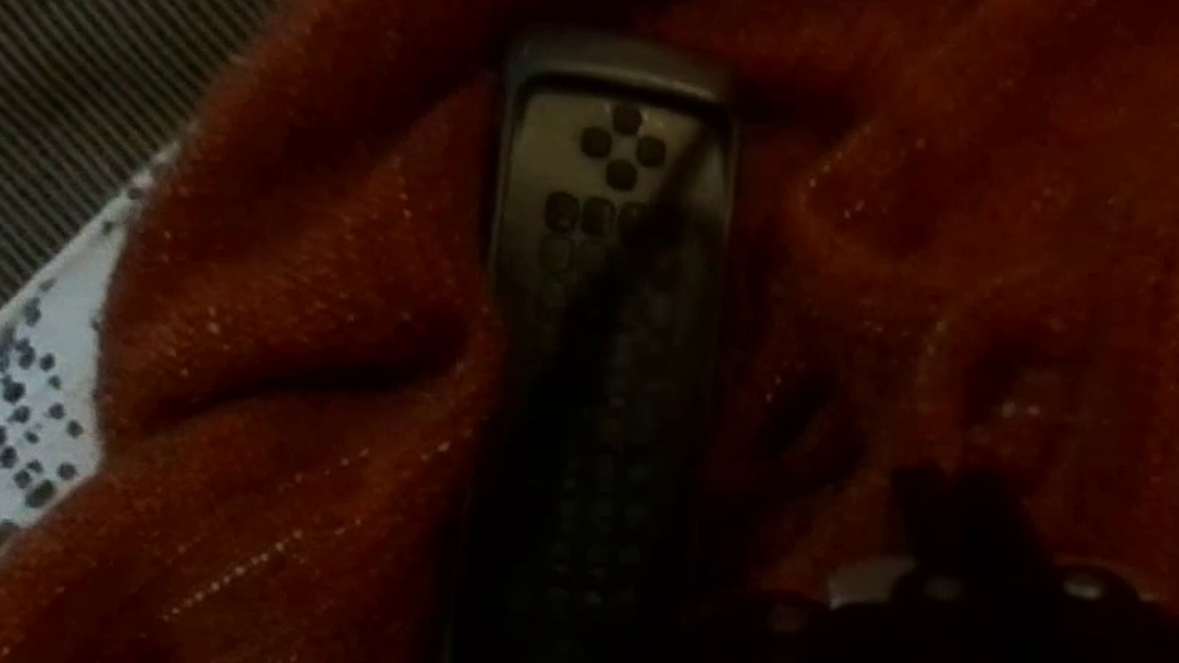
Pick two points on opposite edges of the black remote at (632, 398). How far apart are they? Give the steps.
Real span ≈ 4.0 cm
Endpoints: (508, 385), (706, 407)
Apparent span = √((706 − 508)² + (407 − 385)²) = 199 px
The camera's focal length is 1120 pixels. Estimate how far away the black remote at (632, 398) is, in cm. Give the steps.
Depth = focal length × real span ÷ apparent span = 1120 × 4.0 ÷ 199 = 22.5 cm
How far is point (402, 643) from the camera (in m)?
0.22
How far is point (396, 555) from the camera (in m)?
0.21
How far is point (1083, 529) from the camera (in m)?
0.19
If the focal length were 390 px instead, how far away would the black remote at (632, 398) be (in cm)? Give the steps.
Depth = focal length × real span ÷ apparent span = 390 × 4.0 ÷ 199 = 7.8 cm
